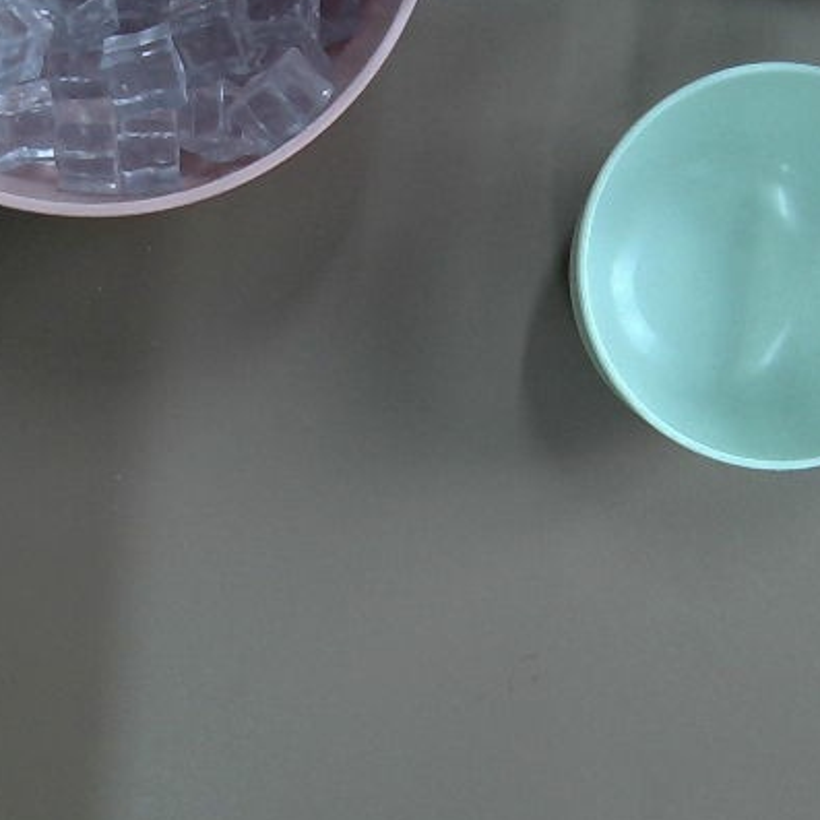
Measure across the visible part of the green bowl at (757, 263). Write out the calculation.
Actual size ≈ 13.4 cm
Edges: (757, 65), (757, 467)
Apparent size = 467 - 65 = 402 px
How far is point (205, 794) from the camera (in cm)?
36.5
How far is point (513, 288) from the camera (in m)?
0.370
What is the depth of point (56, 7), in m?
0.298
